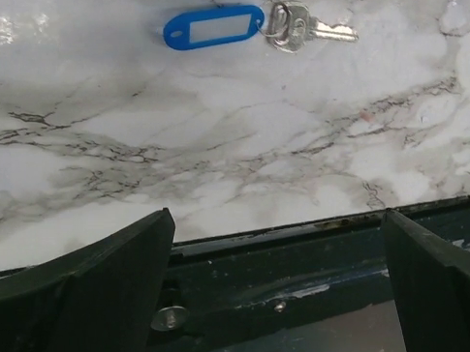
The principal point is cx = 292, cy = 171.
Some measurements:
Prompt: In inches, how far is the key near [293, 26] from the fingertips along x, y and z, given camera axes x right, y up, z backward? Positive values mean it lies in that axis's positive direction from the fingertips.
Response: 0.3, 3.7, -1.9

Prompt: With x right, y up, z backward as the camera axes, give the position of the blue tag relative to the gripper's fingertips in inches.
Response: -1.3, 3.4, -1.2

